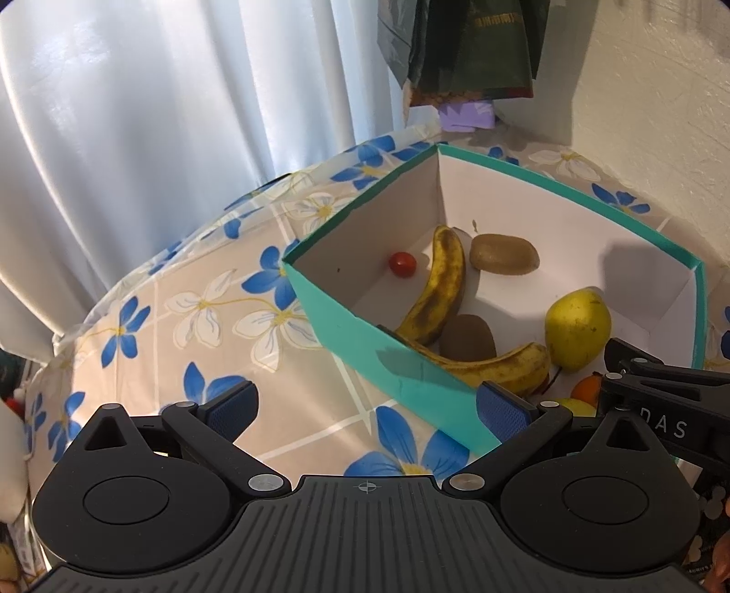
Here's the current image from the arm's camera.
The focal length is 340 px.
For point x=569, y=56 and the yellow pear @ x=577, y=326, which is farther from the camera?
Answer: point x=569, y=56
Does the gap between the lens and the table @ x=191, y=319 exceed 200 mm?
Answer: Yes.
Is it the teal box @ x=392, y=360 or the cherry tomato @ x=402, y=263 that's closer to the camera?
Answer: teal box
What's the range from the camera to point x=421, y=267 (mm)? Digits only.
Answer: 360
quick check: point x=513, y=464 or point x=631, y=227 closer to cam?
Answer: point x=513, y=464
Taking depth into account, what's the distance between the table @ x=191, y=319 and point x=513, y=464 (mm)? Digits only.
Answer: 387
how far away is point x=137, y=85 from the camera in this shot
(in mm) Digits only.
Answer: 312
